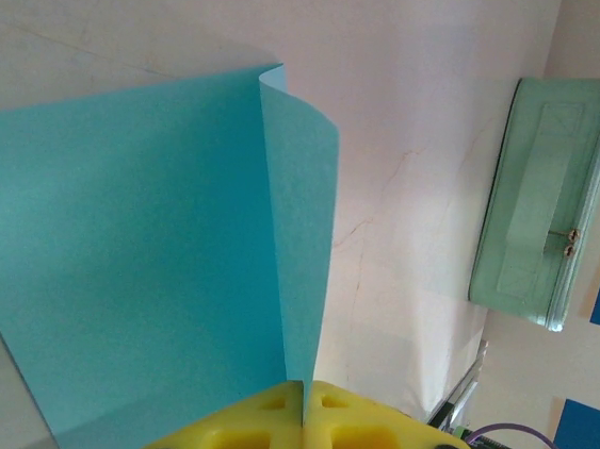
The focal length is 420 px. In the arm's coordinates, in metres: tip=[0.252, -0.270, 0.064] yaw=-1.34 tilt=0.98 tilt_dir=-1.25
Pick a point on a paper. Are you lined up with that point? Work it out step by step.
Paper: pixel (114, 260)
Where the gripper would land if lowered straight down: (161, 335)
Error right in the image ≈ -0.010 m
Error up in the image ≈ 0.027 m
Image right, in the arm's axes = (cos(yaw), sin(yaw)) = (cos(-1.34), sin(-1.34)) = (0.229, -0.973)
Image up, in the arm's axes = (-sin(yaw), cos(yaw)) = (0.973, 0.229)
Move = error right × image right + error up × image up = -0.010 × (0.229, -0.973) + 0.027 × (0.973, 0.229) = (0.024, 0.016) m
Goal = tip + move = (0.252, -0.270) + (0.024, 0.016) = (0.276, -0.254) m
Length of the move = √(0.024² + 0.016²) = 0.029 m
Lined up (within 0.02 m)? 0.029 ≥ 0.02, so no
